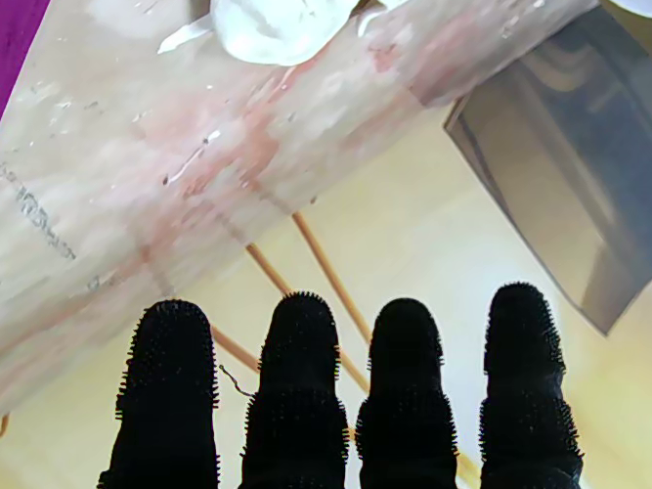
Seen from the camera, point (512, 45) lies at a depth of 25.3 inches.
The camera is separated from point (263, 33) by 8.4 inches.
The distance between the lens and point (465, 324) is 25.7 inches.
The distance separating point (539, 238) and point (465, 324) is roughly 7.0 inches.
